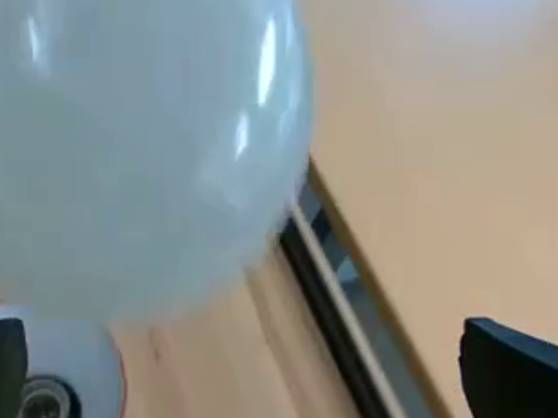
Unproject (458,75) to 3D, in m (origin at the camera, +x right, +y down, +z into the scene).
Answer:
(0.258, -0.194, 0.926)

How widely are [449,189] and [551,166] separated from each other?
0.609 feet

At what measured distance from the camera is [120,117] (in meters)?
0.122

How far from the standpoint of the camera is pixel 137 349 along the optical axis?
1.651 ft

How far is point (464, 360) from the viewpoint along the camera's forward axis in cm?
11.1

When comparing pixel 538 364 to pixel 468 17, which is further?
pixel 468 17

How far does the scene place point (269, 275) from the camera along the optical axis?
1.970 ft

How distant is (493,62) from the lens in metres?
0.980

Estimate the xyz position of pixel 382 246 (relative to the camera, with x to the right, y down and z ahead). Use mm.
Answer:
(108, 41, 655)

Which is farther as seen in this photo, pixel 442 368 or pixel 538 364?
pixel 442 368

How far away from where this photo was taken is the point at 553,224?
0.768 meters

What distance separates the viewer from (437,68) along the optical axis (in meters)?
0.921

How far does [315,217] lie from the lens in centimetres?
67.6

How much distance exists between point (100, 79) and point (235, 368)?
1.432 ft

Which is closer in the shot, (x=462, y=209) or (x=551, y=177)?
(x=462, y=209)

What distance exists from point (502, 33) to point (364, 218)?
0.551m

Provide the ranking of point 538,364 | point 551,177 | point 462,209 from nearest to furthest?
point 538,364 < point 462,209 < point 551,177

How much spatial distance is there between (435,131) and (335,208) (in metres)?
0.224

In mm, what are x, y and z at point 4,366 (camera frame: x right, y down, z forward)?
(-44, 25, 88)

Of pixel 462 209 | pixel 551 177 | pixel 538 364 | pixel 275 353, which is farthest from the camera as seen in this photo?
pixel 551 177

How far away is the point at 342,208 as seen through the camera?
2.210ft

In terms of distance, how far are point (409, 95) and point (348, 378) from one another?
0.451 meters

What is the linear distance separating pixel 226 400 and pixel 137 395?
77mm
